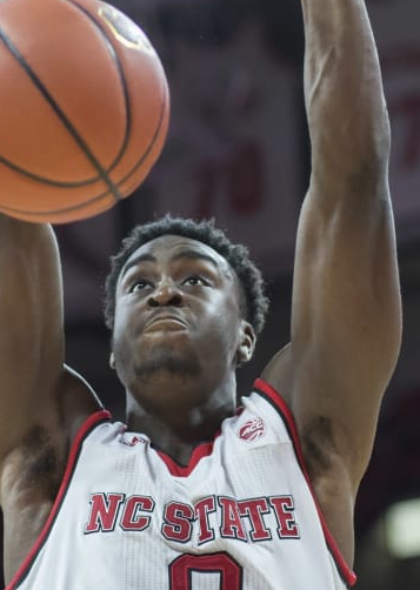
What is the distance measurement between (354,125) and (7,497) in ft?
3.61

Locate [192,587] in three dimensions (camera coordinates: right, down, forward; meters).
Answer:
(-0.03, 0.55, 3.01)

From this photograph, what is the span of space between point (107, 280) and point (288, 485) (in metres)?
0.98

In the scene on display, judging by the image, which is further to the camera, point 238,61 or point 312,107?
point 238,61

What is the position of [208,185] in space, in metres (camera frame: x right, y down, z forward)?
(-0.01, -0.79, 11.47)

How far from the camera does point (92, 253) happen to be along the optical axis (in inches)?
465

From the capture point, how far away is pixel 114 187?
3093 millimetres

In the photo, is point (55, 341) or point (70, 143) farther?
point (55, 341)

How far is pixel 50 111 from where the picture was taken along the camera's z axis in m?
2.97

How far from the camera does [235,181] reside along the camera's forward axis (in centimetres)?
1144

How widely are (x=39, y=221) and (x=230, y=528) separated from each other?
27.8 inches

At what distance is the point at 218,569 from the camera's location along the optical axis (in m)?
3.04

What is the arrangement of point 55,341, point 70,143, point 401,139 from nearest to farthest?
1. point 70,143
2. point 55,341
3. point 401,139

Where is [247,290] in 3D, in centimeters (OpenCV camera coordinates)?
(9, -1, 401)

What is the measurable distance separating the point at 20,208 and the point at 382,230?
83cm

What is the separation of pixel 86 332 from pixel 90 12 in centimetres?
916

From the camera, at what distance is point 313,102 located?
3.54 m

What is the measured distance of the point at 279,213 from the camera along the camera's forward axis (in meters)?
11.4

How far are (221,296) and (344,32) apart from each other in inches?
25.7

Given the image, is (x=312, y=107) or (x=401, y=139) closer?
(x=312, y=107)

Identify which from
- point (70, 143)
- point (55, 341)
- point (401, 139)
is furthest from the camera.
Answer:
point (401, 139)

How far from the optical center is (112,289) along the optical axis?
3890 millimetres

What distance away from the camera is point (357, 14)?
3.61m
